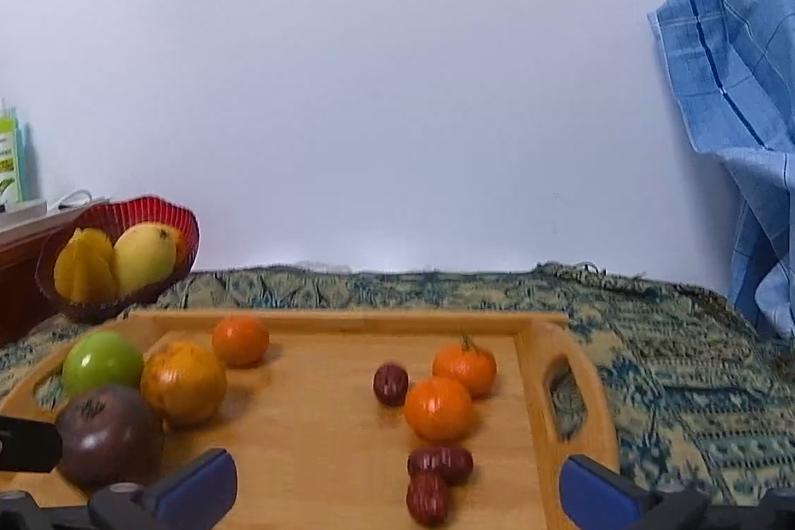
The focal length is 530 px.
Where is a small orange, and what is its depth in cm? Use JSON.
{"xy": [439, 412], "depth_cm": 26.8}
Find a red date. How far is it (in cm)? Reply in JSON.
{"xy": [450, 462], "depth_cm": 23.7}
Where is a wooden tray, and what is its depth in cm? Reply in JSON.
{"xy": [318, 517], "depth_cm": 22.9}
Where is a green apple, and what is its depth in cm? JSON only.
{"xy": [103, 358], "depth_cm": 28.4}
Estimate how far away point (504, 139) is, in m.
0.674
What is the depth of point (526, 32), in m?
0.614
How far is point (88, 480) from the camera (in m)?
0.217
